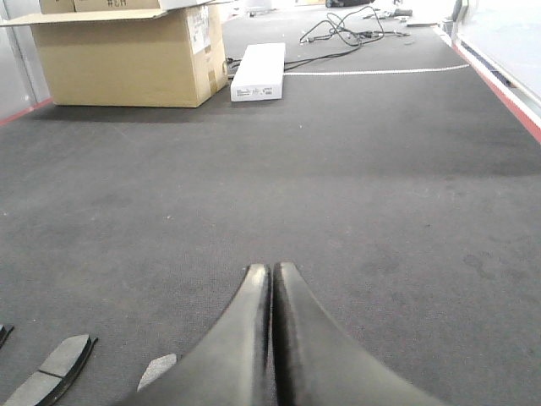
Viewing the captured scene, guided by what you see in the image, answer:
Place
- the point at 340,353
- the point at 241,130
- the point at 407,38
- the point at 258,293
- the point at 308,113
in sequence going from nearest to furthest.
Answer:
the point at 340,353
the point at 258,293
the point at 241,130
the point at 308,113
the point at 407,38

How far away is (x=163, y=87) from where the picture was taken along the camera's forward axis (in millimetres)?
1106

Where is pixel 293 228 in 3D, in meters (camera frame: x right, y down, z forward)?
(0.029, 0.054, 0.587)

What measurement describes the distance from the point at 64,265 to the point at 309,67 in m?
1.092

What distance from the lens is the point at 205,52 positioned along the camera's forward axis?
113.3 cm

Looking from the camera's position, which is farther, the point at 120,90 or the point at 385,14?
the point at 385,14

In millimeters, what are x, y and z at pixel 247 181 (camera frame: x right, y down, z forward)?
(-45, -16, 724)

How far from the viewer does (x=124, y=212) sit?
66.0 centimetres

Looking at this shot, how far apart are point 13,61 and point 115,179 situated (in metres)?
0.738

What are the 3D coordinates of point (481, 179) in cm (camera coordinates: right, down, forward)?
(33.0, -1.7, 67.4)

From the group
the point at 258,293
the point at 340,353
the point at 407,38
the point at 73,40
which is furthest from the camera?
the point at 407,38

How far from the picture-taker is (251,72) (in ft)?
3.996

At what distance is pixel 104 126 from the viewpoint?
1.038 metres

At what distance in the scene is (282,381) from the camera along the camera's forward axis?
81 mm

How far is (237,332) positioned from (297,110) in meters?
0.981

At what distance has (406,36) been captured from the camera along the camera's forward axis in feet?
5.748

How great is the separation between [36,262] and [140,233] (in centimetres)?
13.6

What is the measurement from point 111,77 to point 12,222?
58.9 centimetres

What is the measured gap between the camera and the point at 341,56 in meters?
1.533

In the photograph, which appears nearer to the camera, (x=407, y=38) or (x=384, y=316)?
(x=384, y=316)

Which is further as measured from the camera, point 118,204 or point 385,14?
point 385,14

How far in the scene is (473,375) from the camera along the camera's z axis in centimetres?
36.9

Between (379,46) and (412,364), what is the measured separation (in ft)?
4.738
